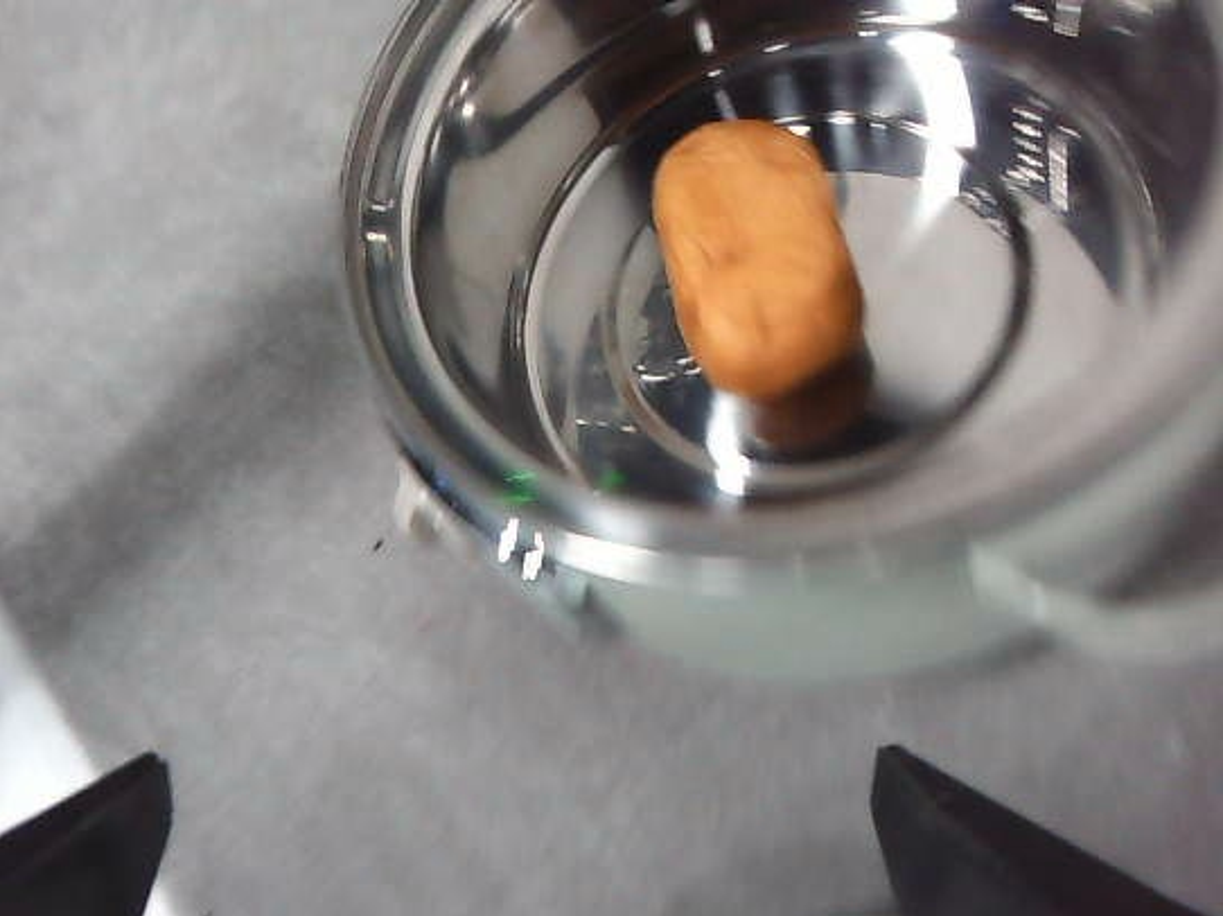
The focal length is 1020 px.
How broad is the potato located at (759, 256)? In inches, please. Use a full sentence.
The real width of the potato located at (759, 256) is roughly 1.9 in.
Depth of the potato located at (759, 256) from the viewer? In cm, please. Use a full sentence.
The distance from the camera to the potato located at (759, 256) is 28.0 cm.
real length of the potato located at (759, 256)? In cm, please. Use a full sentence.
The longest measurement of the potato located at (759, 256) is around 8.4 cm.
